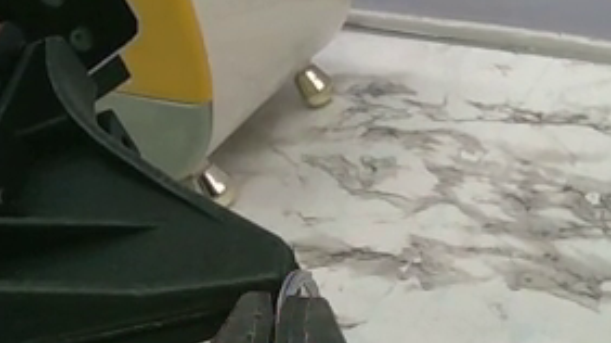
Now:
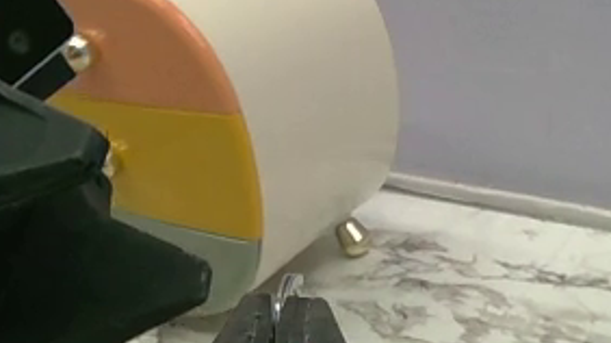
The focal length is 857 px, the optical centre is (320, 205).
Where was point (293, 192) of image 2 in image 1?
[243, 45]
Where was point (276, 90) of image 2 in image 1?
out of view
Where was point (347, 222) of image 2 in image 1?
[307, 70]
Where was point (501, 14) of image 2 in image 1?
out of view
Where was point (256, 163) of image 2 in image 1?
[197, 18]
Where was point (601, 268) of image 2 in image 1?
[579, 102]
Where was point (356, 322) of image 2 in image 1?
[322, 179]
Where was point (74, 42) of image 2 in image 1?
out of view
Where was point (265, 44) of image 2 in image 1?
out of view
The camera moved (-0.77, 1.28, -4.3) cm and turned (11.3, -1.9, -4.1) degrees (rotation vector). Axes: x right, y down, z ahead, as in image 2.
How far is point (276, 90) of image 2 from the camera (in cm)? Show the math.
In image 1: out of view, so can't triangulate
Depth by eye ≈ 50.8 cm
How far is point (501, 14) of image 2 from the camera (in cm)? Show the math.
In image 1: out of view, so can't triangulate
Depth by eye ≈ 67.7 cm
